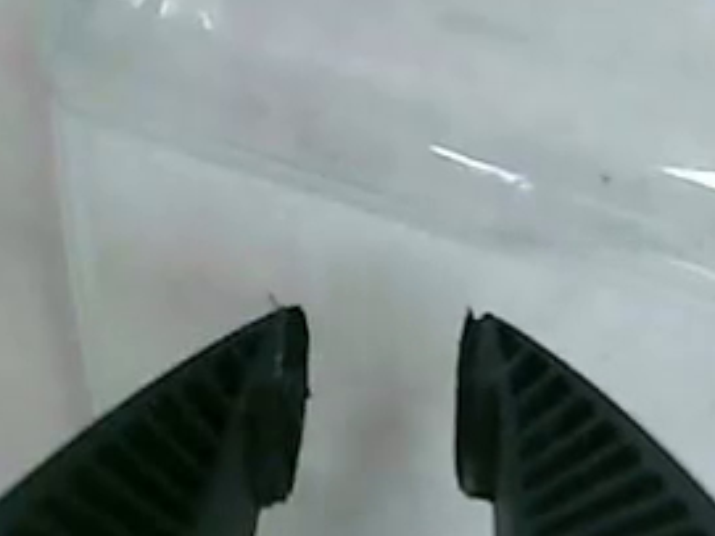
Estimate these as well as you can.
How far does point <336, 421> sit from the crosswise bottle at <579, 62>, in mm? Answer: about 65 mm
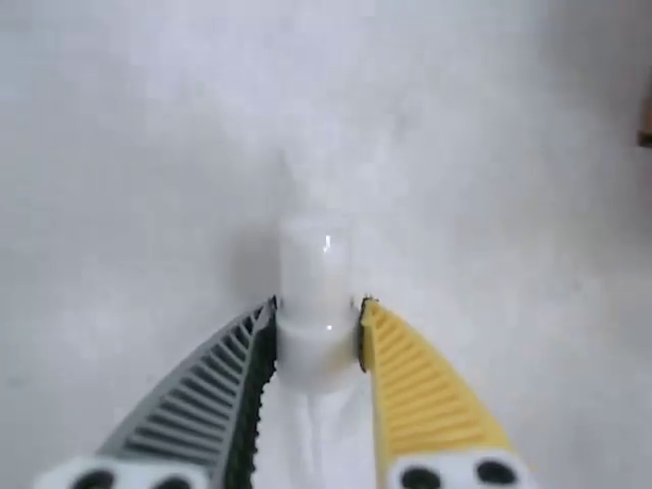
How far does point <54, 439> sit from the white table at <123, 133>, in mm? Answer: about 103 mm
